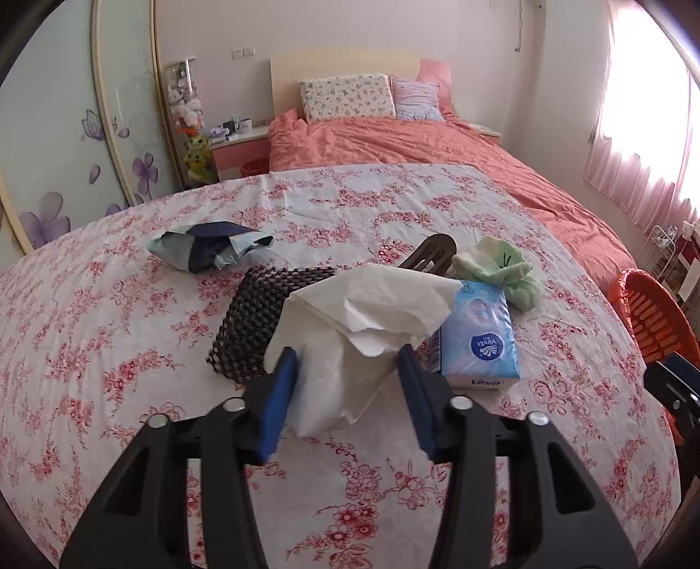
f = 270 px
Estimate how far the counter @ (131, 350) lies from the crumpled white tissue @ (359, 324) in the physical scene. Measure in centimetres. It's about 17.8 cm.
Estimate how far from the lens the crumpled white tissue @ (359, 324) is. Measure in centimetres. Somewhere near 11.1 cm.
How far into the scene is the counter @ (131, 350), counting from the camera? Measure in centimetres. Close to 15.2 cm.
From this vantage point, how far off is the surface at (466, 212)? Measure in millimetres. It's roughly 281 mm from the lens.
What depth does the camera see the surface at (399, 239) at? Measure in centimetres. 24.1 cm, roughly.
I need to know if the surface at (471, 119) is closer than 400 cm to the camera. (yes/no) yes
